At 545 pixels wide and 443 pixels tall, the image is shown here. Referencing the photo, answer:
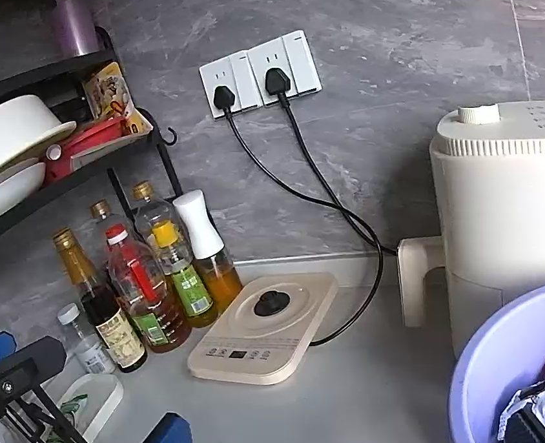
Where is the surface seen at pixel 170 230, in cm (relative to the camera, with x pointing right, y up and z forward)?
(-16.1, -0.9, 61.0)

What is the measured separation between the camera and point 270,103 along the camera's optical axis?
549 millimetres

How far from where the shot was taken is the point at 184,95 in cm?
60.9

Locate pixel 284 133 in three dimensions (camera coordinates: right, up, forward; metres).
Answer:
(0.014, 0.127, 0.565)

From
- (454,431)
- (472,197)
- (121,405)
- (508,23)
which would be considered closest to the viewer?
(454,431)

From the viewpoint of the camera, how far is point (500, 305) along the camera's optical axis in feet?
0.911

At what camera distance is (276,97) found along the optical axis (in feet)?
1.759

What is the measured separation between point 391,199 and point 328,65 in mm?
205

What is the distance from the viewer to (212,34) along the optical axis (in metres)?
0.543

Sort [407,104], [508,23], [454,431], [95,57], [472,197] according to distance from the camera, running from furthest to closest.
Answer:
[95,57], [407,104], [508,23], [472,197], [454,431]

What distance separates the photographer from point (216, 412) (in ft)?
1.469

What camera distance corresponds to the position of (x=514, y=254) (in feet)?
0.843

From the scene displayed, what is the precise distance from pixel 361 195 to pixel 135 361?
443 mm

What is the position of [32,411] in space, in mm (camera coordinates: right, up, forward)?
(-375, -252, 465)

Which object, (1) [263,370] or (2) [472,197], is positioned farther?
(1) [263,370]

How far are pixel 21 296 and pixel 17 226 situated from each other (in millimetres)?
114

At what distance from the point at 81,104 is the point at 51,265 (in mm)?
297

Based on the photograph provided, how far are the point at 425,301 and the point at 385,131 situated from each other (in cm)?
22.6

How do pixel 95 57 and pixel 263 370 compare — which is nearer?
pixel 263 370

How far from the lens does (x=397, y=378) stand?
0.398m

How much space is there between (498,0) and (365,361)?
18.46 inches

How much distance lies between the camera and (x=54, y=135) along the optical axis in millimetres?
419

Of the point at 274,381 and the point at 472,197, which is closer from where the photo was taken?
the point at 472,197
